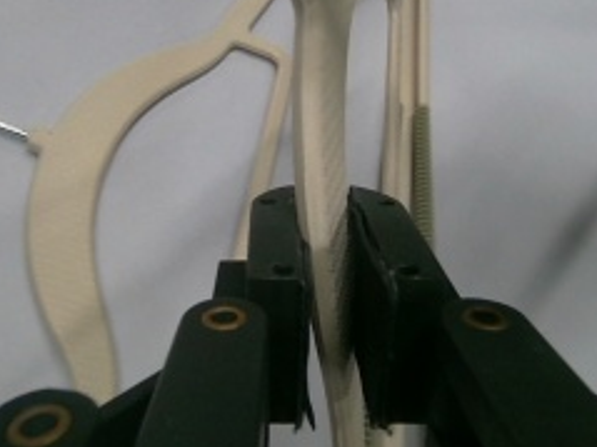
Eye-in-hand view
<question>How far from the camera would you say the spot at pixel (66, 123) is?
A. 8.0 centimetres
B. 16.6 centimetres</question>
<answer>B</answer>
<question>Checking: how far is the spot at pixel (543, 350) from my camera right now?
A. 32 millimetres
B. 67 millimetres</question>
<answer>B</answer>
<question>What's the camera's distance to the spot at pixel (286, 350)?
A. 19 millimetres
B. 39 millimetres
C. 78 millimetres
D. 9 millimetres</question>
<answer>C</answer>
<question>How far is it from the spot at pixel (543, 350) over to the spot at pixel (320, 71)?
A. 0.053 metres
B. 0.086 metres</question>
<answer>A</answer>
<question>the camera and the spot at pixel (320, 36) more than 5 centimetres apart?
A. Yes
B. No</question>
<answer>A</answer>
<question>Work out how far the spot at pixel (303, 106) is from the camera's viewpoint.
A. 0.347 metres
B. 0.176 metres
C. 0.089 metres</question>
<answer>C</answer>
